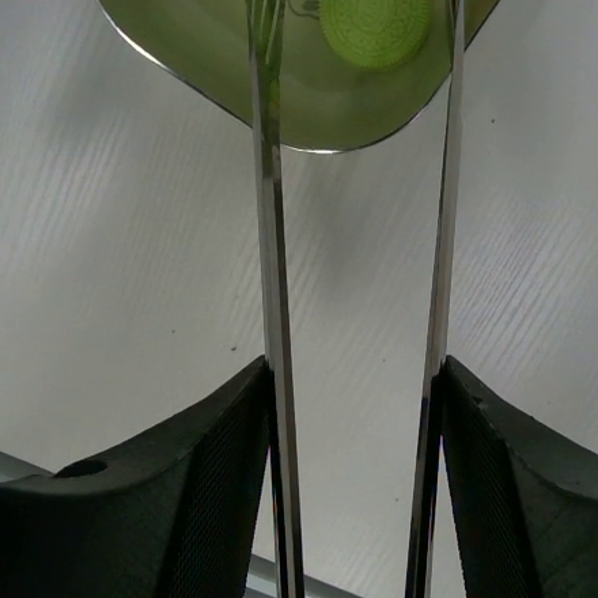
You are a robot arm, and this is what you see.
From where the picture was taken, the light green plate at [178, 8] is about 21 centimeters away.
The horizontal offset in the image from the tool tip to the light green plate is 7 centimeters left.
